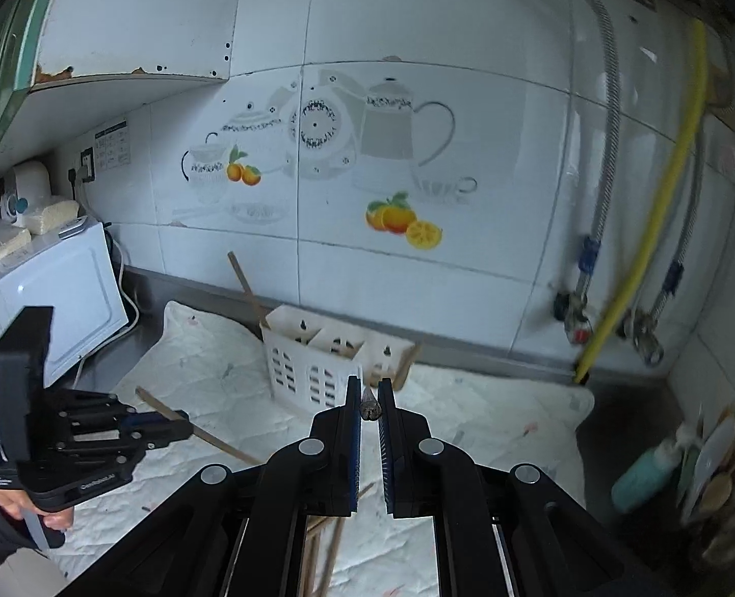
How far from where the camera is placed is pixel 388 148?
1.133 ft

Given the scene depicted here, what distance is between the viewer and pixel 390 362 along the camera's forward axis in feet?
1.30

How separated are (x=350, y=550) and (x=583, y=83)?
1.935 ft

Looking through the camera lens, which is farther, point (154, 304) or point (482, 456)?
point (154, 304)

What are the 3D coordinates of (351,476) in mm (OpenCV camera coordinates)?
(-4, 44, 69)

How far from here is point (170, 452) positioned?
332mm

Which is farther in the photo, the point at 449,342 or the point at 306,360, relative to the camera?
the point at 449,342

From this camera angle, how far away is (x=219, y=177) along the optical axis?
16.65 inches

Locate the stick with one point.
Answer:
[370, 409]

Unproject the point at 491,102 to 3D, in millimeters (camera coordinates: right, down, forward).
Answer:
(140, -223, 285)

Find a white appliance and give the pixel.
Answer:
[60, 288]

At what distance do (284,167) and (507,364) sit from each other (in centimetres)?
41.1

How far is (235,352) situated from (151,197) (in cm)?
34.9

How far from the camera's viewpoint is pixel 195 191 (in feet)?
1.46

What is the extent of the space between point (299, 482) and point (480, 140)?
1.194 ft

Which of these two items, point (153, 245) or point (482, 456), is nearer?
point (482, 456)

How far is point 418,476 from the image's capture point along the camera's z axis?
0.07 m

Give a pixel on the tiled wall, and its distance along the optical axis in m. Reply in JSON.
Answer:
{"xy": [417, 140], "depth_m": 0.332}

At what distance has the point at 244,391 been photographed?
0.46m

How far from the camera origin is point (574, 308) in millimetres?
325
